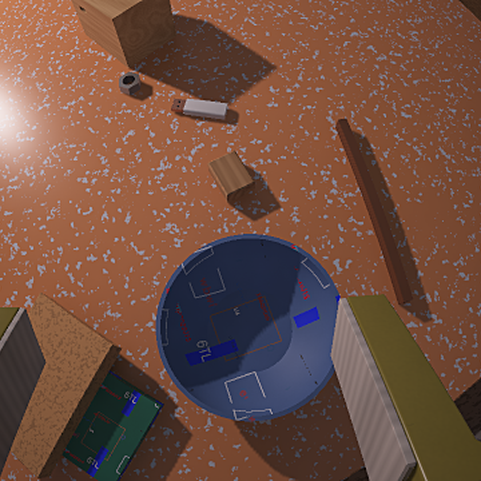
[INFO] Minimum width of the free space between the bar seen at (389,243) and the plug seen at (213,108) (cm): 9.8
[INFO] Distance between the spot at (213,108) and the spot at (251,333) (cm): 19.4
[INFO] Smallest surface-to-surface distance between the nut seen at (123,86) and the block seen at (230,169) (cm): 11.5
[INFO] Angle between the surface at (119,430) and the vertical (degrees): 90
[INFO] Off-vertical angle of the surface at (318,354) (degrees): 40
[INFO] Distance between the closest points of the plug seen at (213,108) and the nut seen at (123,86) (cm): 4.0
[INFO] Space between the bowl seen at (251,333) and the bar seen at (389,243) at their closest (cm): 5.9
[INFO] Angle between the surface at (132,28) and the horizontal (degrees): 90
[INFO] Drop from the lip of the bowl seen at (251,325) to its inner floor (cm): 3.4
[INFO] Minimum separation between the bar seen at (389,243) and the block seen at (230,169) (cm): 8.6
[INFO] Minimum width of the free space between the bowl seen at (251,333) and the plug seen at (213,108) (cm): 12.4
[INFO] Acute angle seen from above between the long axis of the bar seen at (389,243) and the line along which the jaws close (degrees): 80
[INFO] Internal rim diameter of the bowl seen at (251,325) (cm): 11.7
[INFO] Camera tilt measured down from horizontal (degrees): 72
